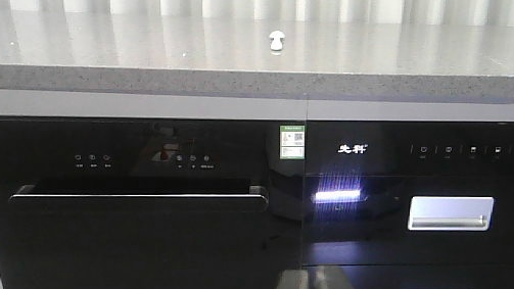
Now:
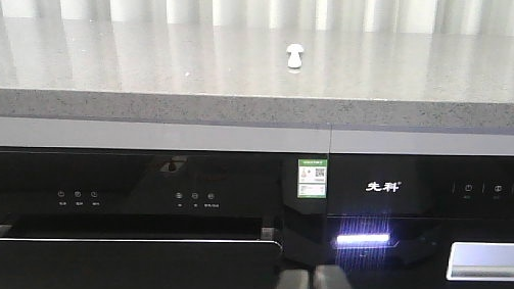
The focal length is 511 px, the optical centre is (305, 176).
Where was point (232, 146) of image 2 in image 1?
[224, 114]
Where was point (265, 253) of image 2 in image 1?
[253, 207]
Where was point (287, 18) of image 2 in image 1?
[270, 11]
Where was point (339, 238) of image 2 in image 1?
[317, 194]
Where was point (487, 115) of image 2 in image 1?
[437, 86]
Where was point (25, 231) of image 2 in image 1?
[46, 190]
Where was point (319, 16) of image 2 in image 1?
[299, 9]
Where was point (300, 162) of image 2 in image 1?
[282, 128]
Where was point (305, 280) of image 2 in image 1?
on the gripper
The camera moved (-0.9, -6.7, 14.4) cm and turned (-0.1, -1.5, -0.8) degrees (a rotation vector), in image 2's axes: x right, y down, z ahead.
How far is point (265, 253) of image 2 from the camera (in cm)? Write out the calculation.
Same point in image 1: (253, 207)
Lens distortion: small
With the camera's turn undone = (253, 207) rotated by (0.1, 1.5, 0.8) degrees = (266, 205)
Parallax in y = 205 - 253 = -48 px
Pixels from centre = 205 - 176 = 29 px
Depth = (focal length · move down - pixels from centre · move ahead) / parallax = (511 · (-6.7) - 29 · 14.4) / (-48) = (-3423.7 - 417.6) / (-48) = -3841.3 / (-48) = 80.0 cm
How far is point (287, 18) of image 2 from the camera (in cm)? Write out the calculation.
Same point in image 1: (270, 11)
Lens distortion: small
With the camera's turn undone = (270, 11) rotated by (0.1, 1.5, 0.8) degrees = (286, 10)
Parallax in y = 10 - 18 = -8 px, too small to triangulate
Depth ≈ 132.3 cm
